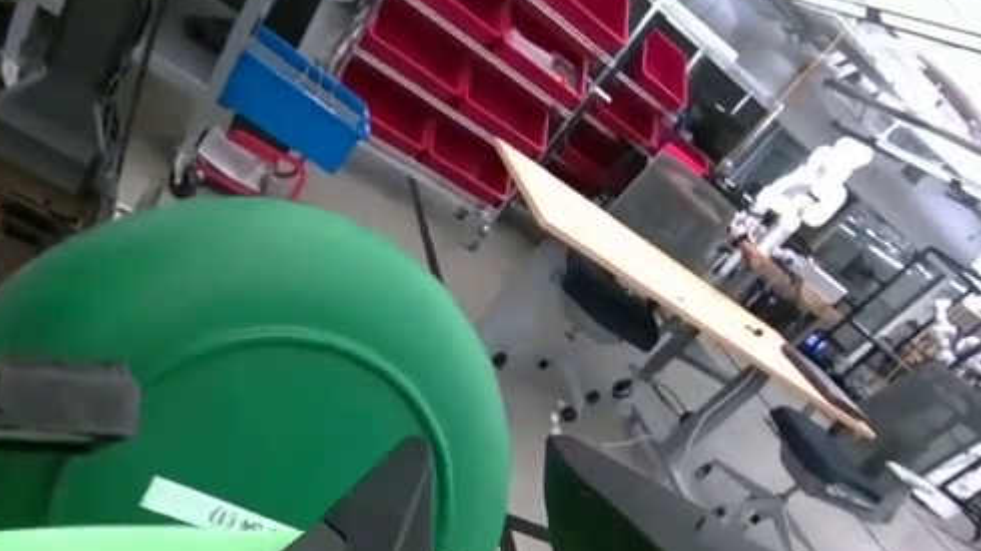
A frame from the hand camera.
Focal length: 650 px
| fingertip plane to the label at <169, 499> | 0.064 meters |
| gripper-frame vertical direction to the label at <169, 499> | Down |
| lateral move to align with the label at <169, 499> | Left: 0.085 meters |
